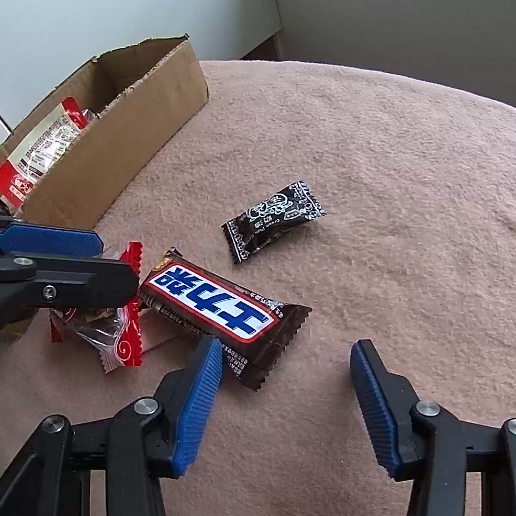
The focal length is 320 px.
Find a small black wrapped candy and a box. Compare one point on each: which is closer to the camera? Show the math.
Small black wrapped candy: at (276, 226), depth ≈ 15.4 cm
Box: at (135, 142), depth ≈ 19.9 cm
Compare the depths: 15.4 < 19.9
Closer to the camera: small black wrapped candy
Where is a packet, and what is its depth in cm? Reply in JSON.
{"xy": [114, 336], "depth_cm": 12.8}
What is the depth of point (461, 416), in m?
0.102
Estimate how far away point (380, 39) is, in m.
0.546
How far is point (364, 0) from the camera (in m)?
0.481
